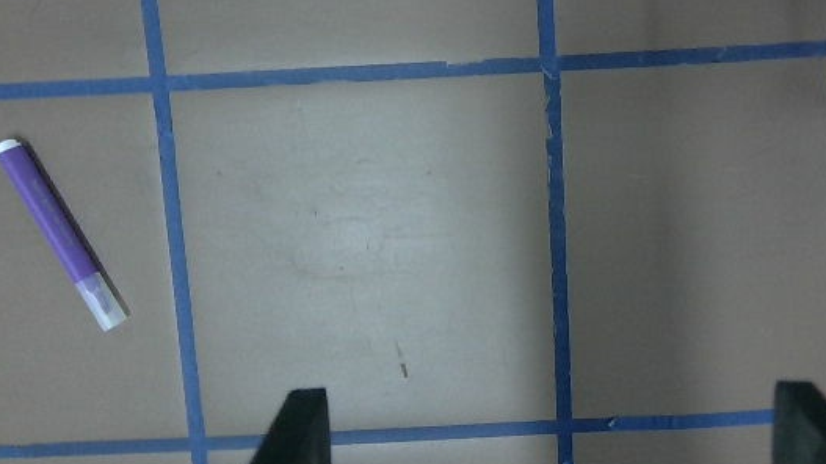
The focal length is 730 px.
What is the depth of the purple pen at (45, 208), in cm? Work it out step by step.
Physical size ≈ 13.3 cm
Opposite edges: (4, 141), (116, 325)
Apparent size = √((116 - 4)² + (325 - 141)²) = 215 px
Depth = focal length × physical size / apparent size = 730 × 13.3 / 215 = 45.2 cm
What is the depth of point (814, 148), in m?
0.452
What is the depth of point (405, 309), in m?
0.467
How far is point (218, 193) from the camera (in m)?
0.456
